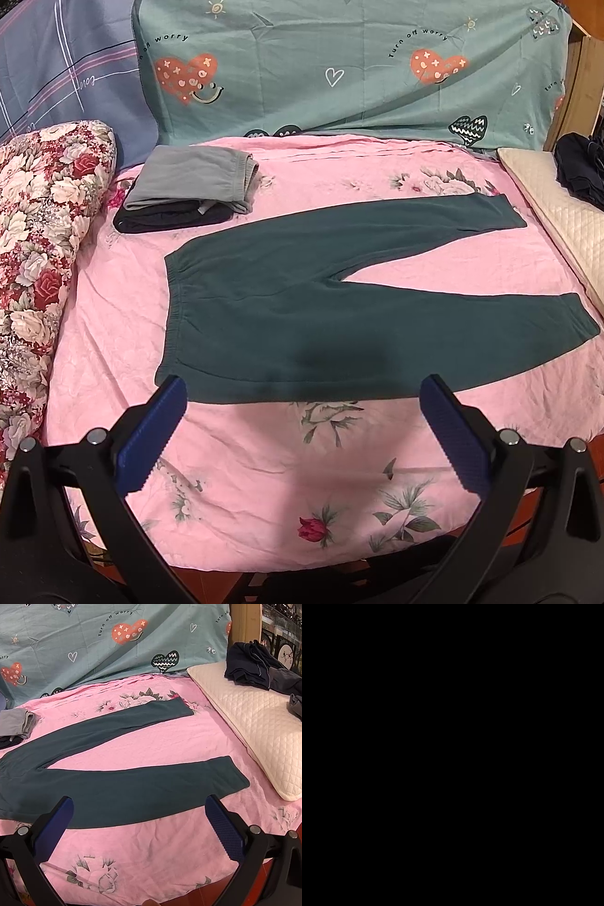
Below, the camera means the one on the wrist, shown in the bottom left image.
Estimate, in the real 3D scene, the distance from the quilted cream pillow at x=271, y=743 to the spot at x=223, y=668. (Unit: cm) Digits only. 40.4
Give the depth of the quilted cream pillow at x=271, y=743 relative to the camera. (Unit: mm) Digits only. 329
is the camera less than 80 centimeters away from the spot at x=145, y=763 Yes.
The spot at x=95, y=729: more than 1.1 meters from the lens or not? No.
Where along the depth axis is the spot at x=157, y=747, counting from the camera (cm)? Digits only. 41.2
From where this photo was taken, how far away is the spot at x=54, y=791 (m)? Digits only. 0.323
